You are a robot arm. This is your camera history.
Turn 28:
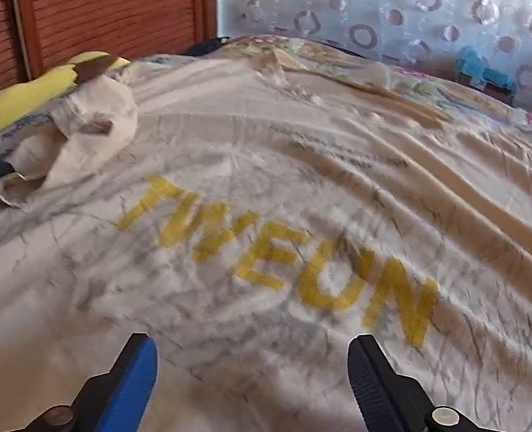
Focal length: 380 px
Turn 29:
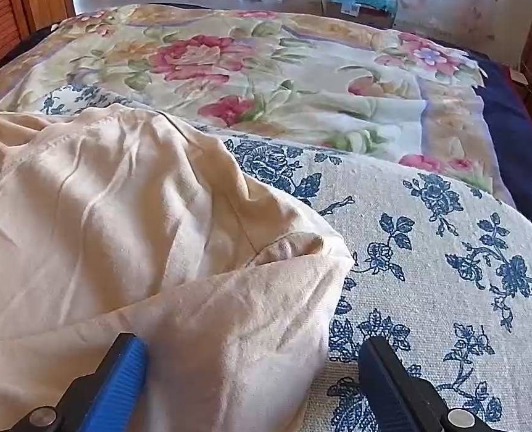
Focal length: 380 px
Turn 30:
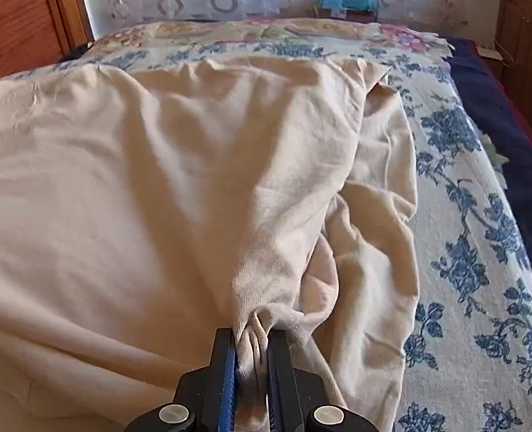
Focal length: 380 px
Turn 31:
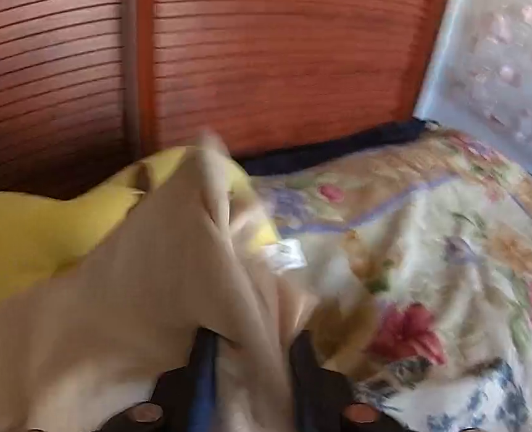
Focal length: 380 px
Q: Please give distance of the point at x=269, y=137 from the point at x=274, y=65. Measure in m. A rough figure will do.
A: 0.2 metres
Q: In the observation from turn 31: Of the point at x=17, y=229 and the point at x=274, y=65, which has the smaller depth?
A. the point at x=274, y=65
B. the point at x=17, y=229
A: B
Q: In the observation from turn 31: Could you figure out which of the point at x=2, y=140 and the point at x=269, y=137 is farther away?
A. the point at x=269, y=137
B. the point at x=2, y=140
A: A
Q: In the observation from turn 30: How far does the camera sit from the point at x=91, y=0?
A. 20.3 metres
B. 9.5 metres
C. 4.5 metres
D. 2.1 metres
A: D
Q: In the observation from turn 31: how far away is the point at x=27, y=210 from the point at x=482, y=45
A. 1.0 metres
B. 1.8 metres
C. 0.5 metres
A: B
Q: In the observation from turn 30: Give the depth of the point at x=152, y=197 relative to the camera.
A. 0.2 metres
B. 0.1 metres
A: A
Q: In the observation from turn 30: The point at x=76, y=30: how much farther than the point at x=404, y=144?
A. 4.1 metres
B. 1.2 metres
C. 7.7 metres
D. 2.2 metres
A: B
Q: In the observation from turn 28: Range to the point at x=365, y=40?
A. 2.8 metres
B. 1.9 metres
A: B
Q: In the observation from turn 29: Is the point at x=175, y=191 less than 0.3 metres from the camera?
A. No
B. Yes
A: B
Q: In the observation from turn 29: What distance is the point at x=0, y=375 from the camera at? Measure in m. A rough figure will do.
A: 0.1 metres
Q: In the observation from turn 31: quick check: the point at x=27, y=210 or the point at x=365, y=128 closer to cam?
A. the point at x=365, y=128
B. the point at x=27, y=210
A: B
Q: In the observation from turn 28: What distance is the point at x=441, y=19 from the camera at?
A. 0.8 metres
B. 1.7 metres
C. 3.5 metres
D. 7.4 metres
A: B
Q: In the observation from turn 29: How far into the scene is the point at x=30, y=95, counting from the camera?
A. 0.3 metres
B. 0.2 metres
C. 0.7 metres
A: C
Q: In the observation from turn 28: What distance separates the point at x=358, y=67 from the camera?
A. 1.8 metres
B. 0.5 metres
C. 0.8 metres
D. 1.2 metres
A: D
